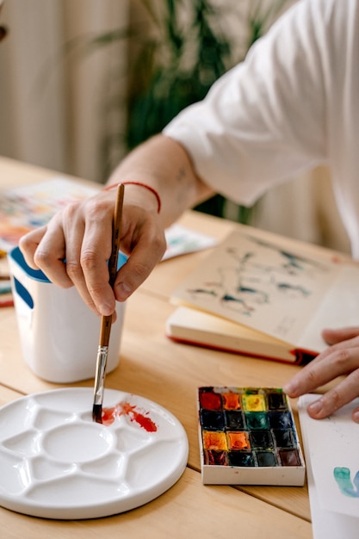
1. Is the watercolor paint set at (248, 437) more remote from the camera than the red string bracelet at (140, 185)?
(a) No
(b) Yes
(a)
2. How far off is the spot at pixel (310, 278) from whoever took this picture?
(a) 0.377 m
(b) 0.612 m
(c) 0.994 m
(c)
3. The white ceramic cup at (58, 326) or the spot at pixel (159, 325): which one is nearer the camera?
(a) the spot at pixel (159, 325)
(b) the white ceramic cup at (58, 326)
(b)
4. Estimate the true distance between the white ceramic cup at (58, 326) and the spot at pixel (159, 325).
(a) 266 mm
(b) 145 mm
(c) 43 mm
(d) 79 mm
(b)
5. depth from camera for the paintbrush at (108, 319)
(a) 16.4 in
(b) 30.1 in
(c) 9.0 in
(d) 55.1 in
(b)
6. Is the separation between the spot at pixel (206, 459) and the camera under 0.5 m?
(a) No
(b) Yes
(a)
